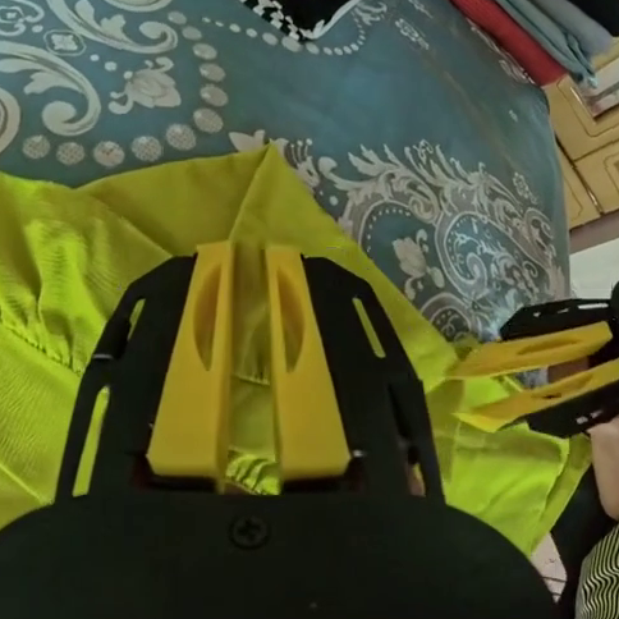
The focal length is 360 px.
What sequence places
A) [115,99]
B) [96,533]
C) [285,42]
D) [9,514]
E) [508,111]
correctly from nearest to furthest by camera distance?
[96,533] < [9,514] < [115,99] < [285,42] < [508,111]

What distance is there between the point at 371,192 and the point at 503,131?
427mm

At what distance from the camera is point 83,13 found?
212 mm

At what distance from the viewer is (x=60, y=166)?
198mm

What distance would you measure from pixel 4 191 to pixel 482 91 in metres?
0.746

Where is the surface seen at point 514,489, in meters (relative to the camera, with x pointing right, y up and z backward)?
(0.273, -0.237, -0.407)

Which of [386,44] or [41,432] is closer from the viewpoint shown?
[41,432]

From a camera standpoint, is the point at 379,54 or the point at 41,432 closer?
the point at 41,432

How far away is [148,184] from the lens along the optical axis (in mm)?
220

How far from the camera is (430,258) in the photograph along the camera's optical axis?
14.97 inches

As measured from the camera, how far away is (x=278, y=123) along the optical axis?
0.994 ft

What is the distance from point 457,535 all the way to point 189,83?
33.9 cm

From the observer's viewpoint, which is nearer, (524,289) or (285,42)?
(285,42)

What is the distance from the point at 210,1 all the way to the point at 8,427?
43.7cm

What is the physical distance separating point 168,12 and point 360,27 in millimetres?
283

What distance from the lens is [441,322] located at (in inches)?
14.68

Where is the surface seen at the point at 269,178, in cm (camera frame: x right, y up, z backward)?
(-3.0, 10.3, -27.0)

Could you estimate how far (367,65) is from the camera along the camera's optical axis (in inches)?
15.55

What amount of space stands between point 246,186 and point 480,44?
791 millimetres

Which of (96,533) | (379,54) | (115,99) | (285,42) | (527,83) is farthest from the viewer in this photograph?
(527,83)

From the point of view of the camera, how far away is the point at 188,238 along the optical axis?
231 mm

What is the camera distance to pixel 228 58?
287 mm

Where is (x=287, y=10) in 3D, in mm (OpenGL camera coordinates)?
(-12, 338, -321)
